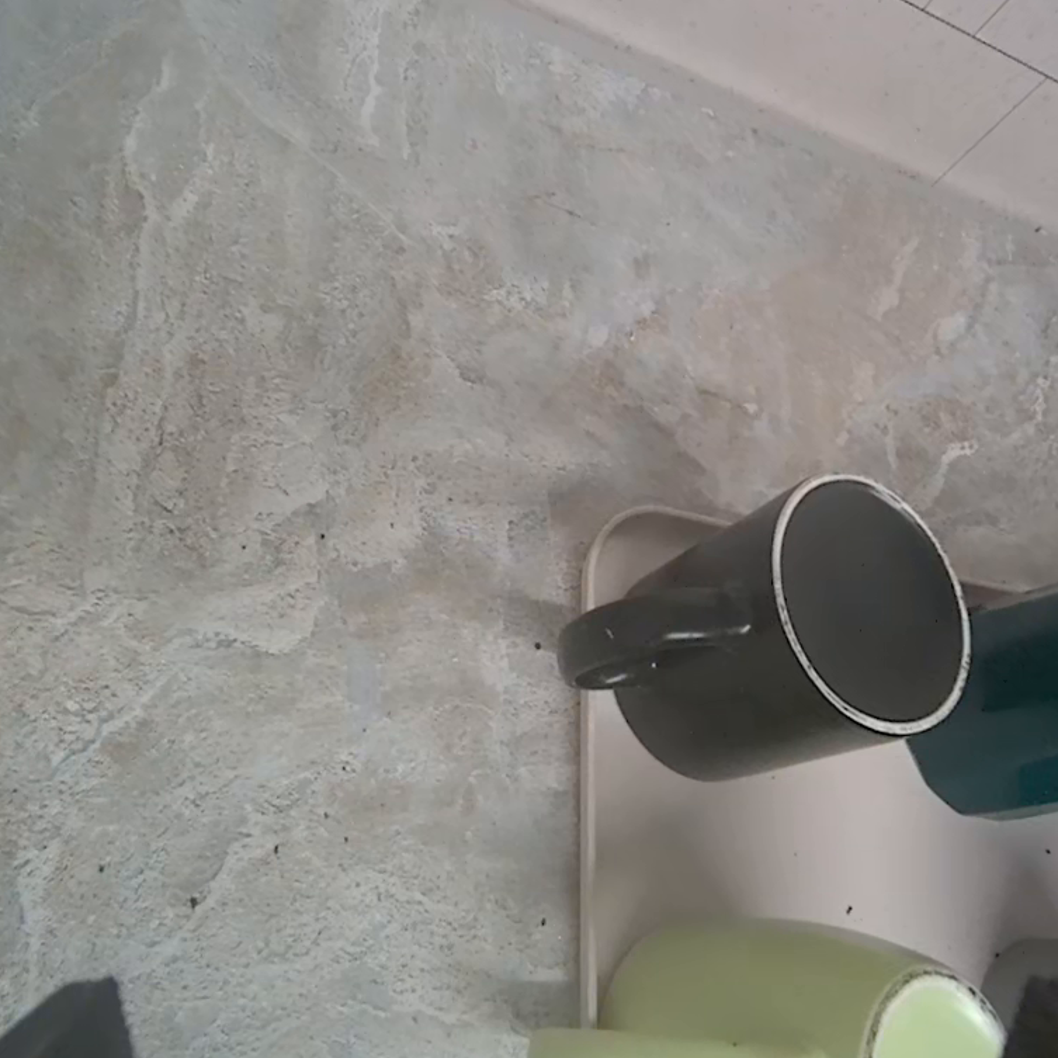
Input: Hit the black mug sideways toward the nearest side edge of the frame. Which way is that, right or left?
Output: right
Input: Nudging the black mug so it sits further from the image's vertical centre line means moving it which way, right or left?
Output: right
